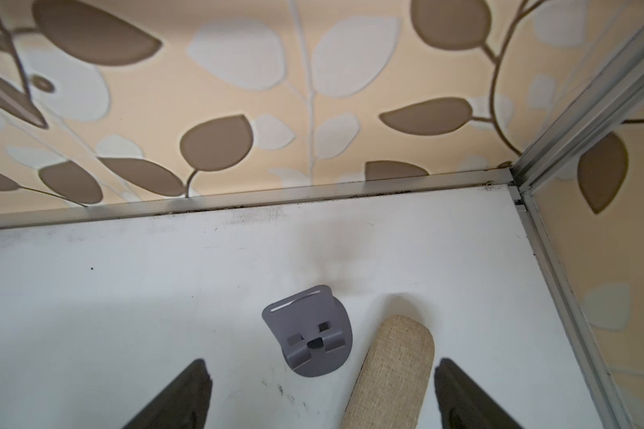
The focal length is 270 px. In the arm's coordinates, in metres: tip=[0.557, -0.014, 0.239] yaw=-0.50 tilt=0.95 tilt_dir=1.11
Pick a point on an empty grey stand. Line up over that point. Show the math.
Empty grey stand: pixel (308, 332)
Spot straight below the gripper: (328, 375)
Gap right in the picture ≈ -0.016 m
Gap up in the picture ≈ 0.032 m
Picture right, in the arm's axes = (cos(yaw), sin(yaw)) = (cos(-0.50), sin(-0.50)) = (0.878, -0.479)
Picture up, in the arm's axes = (-sin(yaw), cos(yaw)) = (0.479, 0.878)
Move = gap right * picture right + gap up * picture up = -0.016 * (0.878, -0.479) + 0.032 * (0.479, 0.878) = (0.001, 0.036) m
Goal = tip + move = (0.557, -0.014) + (0.001, 0.036) = (0.558, 0.022) m
Distance to move = sqrt(0.001^2 + 0.036^2) = 0.036 m
Lined up before moving (within 0.02 m)? 0.036 >= 0.02, so no
